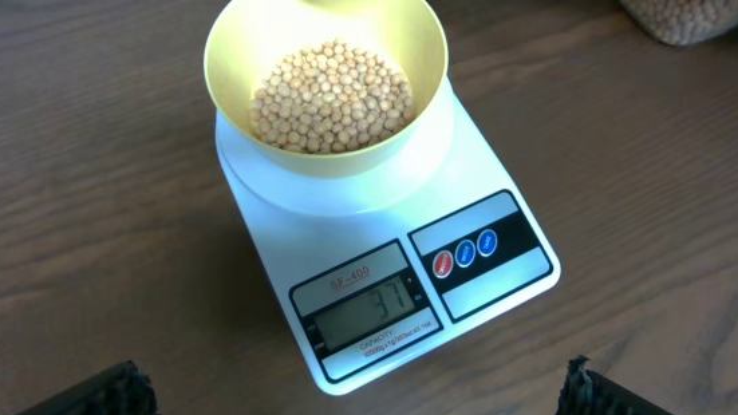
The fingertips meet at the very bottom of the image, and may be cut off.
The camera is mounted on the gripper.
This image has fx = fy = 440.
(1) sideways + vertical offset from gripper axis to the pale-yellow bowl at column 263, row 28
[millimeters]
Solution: left: 53 and up: 73
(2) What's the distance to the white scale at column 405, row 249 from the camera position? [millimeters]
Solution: 242
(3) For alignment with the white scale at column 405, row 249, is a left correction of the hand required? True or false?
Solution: false
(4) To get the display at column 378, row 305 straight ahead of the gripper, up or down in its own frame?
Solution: down
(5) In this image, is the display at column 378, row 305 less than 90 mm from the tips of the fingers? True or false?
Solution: false
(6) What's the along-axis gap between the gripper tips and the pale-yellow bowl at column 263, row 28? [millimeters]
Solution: 194
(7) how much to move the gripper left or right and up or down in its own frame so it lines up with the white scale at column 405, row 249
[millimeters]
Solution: right: 26 and down: 38
